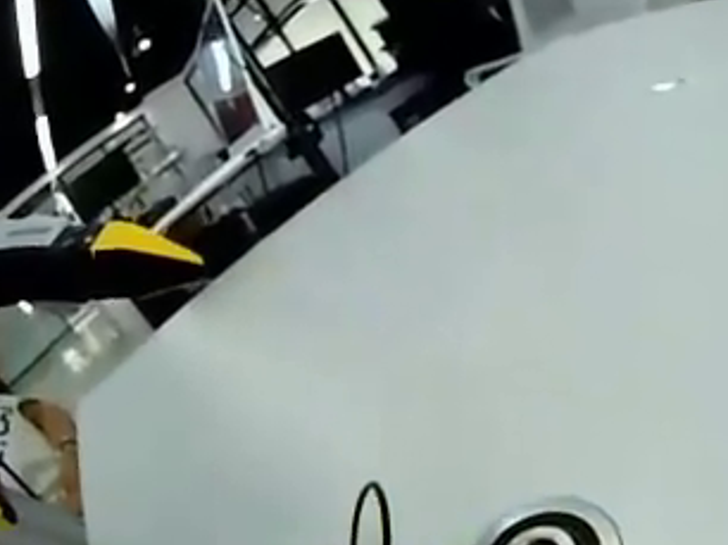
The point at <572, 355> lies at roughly 7.3 in from the camera.
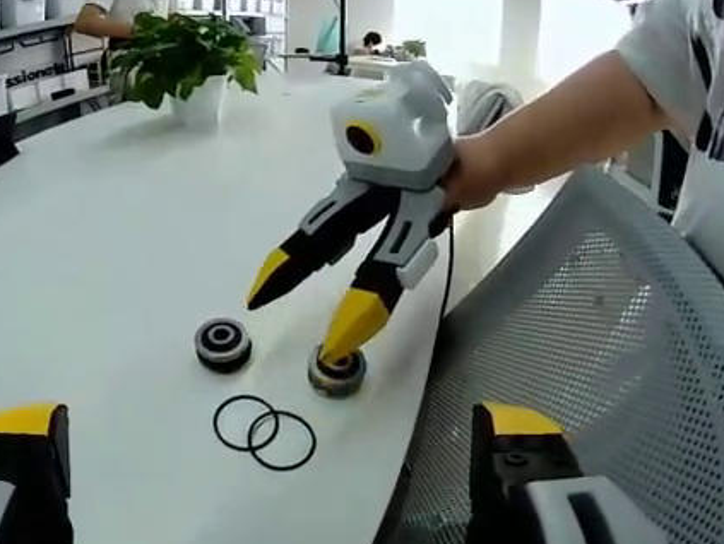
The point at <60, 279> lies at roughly 11.3 in from the camera.
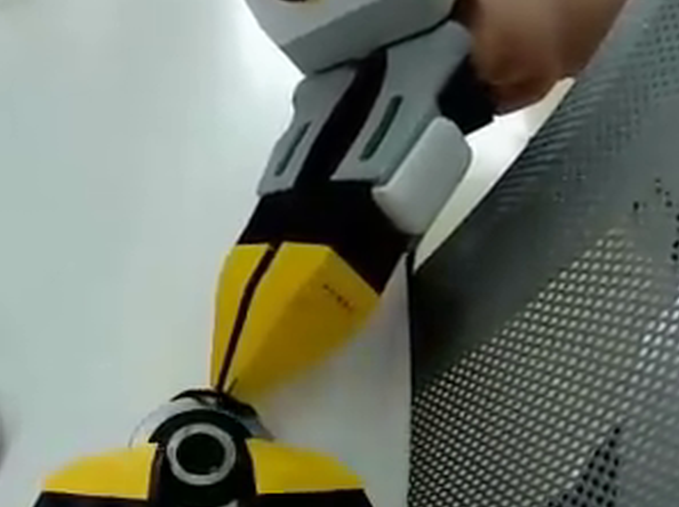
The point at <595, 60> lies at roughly 5.9 in from the camera.
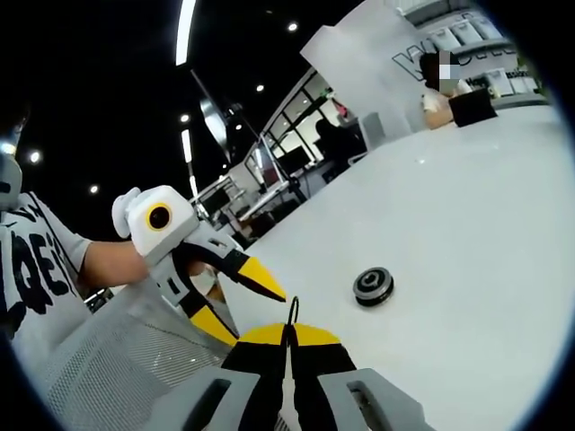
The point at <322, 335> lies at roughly 3.3 in from the camera.
